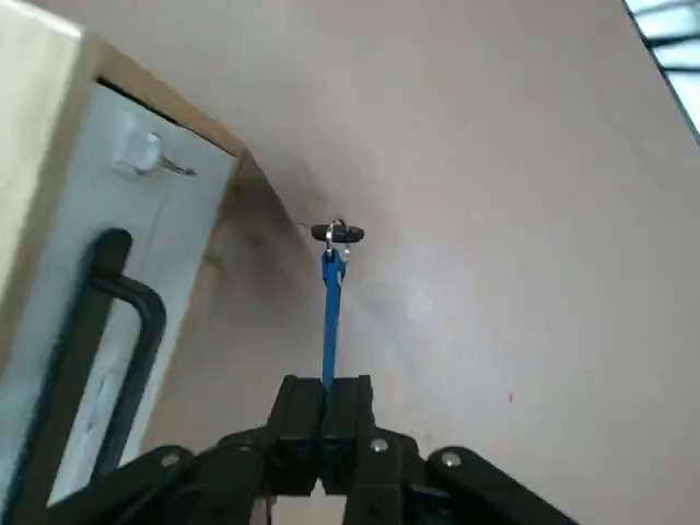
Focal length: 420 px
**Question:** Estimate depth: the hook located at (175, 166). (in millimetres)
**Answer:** 214 mm

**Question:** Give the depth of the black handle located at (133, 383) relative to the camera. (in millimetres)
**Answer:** 191 mm

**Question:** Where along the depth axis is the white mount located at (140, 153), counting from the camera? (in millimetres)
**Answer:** 179 mm

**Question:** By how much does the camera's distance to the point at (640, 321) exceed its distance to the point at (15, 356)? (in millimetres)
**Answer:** 200 mm

